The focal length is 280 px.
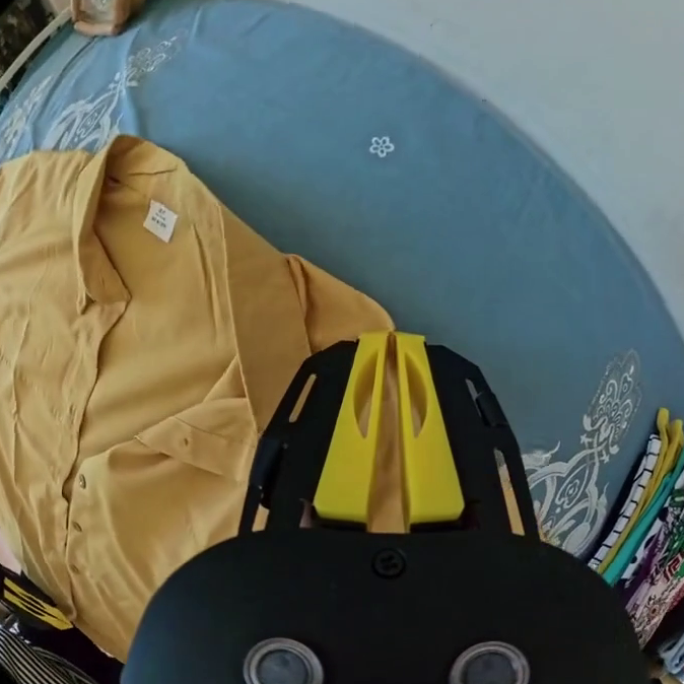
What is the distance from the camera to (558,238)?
0.230 meters

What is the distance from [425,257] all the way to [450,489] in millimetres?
210

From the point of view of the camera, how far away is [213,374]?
0.229 metres

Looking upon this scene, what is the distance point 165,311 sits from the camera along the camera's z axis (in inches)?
8.94

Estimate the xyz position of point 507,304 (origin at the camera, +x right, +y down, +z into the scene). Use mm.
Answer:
(153, -35, 233)

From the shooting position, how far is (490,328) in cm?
23.4

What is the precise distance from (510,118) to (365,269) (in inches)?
10.07

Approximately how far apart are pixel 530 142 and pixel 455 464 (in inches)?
13.87

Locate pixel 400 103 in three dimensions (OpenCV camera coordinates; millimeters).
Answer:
(49, -245, 226)

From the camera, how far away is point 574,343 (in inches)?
9.24

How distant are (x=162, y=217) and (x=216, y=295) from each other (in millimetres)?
97

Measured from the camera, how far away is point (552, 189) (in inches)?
8.96

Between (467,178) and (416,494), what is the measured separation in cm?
27.6

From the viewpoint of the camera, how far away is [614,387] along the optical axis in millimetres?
237

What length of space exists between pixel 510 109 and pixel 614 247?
21.2 centimetres

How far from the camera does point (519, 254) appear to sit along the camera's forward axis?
23.1cm

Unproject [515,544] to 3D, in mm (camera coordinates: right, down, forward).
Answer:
(33, 41, 41)

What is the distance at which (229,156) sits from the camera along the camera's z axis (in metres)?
0.232
